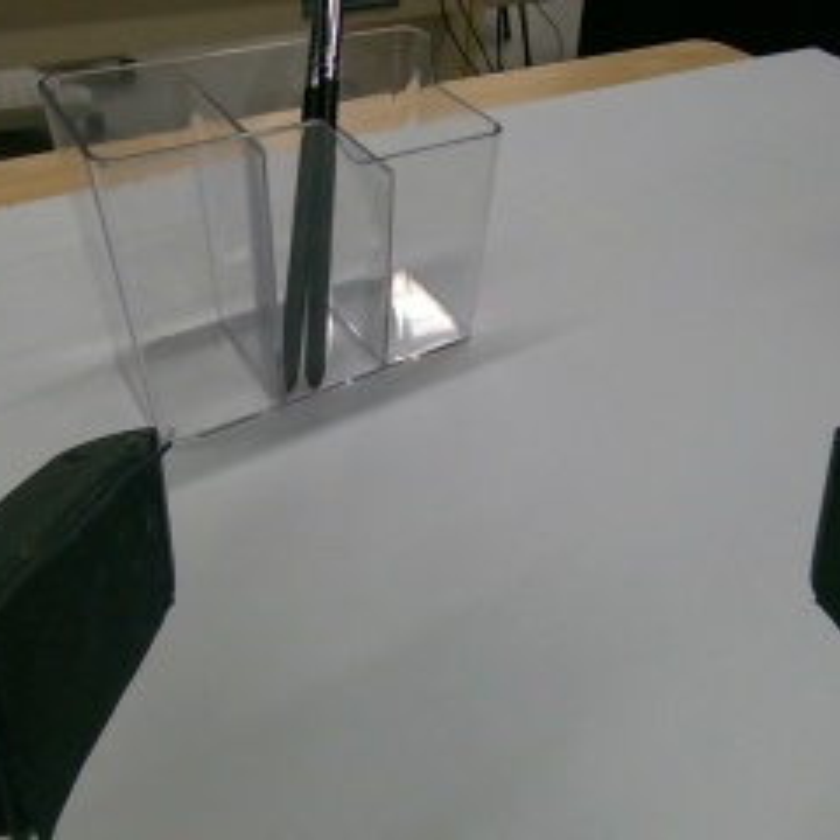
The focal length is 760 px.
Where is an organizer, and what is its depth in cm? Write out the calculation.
Pixel: (215, 110)
Edges: (252, 51), (350, 380)
Size in the image = √((350 − 252)² + (380 − 51)²) = 343 px
Actual size ≈ 11.3 cm
Distance from the camera = focal length × actual size ÷ size in the image = 760 × 11.3 ÷ 343 = 25.0 cm
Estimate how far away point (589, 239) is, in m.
0.36
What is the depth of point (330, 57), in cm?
24.5
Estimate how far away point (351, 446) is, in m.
0.26
